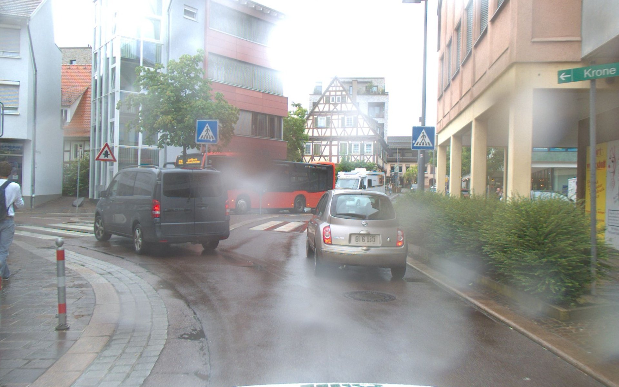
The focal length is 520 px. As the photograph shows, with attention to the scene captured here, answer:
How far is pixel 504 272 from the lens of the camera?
7.43 metres

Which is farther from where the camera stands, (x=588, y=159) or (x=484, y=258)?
(x=588, y=159)

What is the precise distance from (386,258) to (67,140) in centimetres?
3728

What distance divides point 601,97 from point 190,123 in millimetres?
13822

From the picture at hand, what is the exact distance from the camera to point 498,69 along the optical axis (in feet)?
35.7

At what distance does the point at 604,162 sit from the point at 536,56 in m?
4.32

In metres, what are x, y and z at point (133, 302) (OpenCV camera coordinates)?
(-2.17, 1.29, 6.27)

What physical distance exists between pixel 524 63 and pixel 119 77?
25181 millimetres

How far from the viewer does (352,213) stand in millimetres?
8870

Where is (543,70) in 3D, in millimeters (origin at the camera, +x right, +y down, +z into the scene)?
(4183, -2086, 9503)

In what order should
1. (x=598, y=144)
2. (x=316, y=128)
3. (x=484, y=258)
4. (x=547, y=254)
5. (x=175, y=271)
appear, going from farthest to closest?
1. (x=316, y=128)
2. (x=598, y=144)
3. (x=175, y=271)
4. (x=484, y=258)
5. (x=547, y=254)

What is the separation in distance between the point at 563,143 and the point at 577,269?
1545 centimetres

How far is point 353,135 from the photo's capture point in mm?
59297

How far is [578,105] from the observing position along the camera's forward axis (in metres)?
11.4

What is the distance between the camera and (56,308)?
533 cm

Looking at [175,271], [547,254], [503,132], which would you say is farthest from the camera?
[503,132]

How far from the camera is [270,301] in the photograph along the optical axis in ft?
23.1

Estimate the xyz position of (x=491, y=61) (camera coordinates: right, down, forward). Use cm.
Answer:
(393, -272, 1157)

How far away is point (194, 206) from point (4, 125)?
4.04 metres

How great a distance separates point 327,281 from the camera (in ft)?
28.2

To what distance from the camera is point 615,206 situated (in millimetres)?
11588

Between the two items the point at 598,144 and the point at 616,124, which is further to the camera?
the point at 598,144

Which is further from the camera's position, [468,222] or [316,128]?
[316,128]
